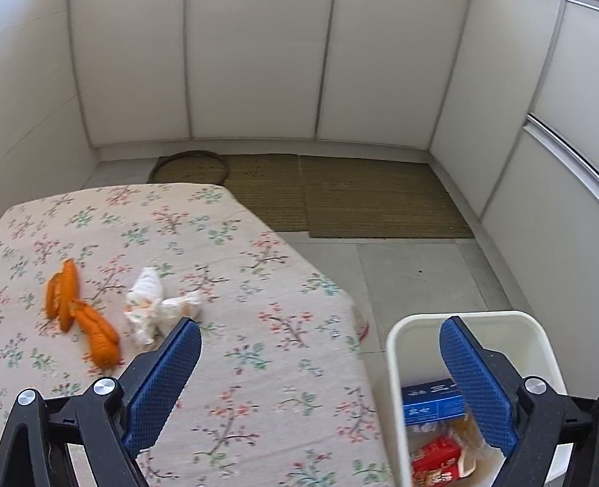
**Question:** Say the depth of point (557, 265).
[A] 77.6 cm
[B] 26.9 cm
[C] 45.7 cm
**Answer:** C

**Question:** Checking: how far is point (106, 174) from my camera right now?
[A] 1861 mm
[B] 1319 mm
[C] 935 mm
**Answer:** C

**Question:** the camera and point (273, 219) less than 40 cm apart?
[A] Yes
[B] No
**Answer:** B

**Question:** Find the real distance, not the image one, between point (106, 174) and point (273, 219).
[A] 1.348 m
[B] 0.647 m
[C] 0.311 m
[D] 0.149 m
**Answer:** B

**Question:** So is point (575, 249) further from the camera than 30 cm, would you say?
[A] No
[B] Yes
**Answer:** B

